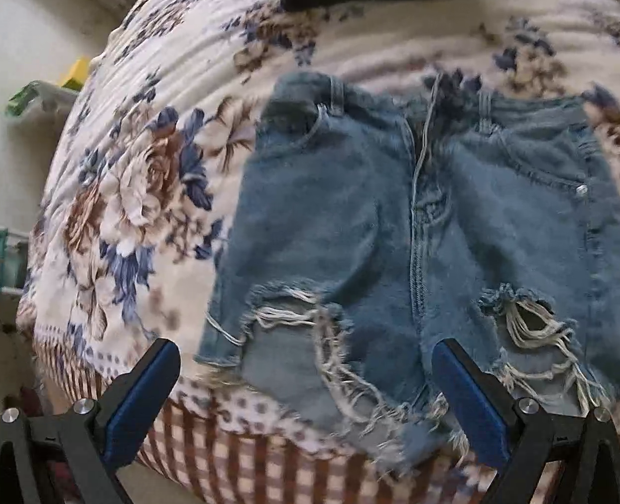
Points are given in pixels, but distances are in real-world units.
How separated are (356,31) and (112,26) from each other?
2.15 m

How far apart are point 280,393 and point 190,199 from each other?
238 millimetres

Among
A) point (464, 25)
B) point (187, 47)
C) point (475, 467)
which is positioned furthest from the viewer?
point (187, 47)

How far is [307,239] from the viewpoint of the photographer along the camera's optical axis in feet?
0.88

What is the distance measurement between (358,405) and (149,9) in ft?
3.21

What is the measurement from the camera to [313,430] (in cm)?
23.7

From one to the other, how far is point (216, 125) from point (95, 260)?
0.912 feet

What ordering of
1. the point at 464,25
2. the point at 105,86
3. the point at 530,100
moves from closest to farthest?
the point at 530,100 < the point at 464,25 < the point at 105,86

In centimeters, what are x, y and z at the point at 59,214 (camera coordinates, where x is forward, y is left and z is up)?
(47.8, 52.8, 7.9)

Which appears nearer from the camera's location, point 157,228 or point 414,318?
point 414,318

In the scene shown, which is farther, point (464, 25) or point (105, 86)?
point (105, 86)

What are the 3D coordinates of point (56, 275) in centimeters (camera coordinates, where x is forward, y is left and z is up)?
(43.9, 49.3, -4.7)

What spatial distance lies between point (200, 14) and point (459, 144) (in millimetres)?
542

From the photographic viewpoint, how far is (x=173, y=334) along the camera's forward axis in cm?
30.8

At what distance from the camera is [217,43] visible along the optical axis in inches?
15.37

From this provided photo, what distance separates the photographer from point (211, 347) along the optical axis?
10.74 inches

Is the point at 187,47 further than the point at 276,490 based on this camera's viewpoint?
Yes

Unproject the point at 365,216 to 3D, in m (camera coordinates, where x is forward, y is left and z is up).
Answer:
(0.255, -0.047, 0.030)

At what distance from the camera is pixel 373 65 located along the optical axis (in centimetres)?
29.7

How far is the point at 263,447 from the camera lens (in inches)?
9.72

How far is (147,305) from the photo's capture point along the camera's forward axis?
0.33 m

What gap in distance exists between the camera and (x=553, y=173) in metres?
0.21

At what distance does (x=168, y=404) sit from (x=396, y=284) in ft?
0.92
